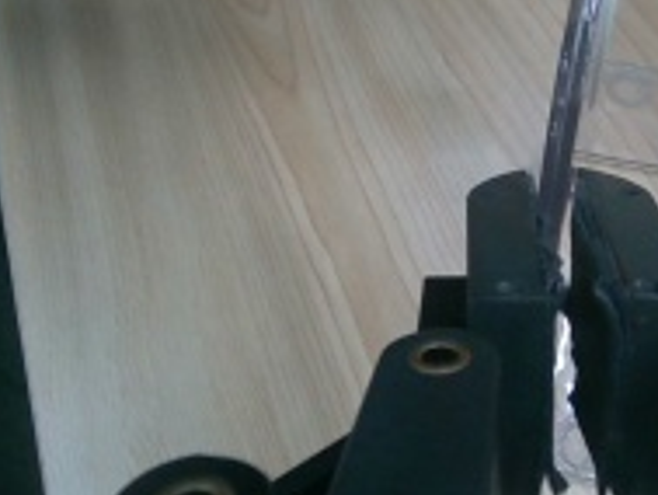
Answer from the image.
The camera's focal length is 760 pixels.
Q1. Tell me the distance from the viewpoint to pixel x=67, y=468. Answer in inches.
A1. 8.7 inches

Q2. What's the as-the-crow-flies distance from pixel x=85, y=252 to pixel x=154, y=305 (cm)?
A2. 3.1 centimeters

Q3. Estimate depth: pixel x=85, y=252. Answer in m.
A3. 0.253 meters

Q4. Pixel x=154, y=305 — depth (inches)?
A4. 9.5 inches

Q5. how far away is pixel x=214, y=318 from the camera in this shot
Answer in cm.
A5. 23.5 centimeters

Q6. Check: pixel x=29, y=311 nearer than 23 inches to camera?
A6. Yes

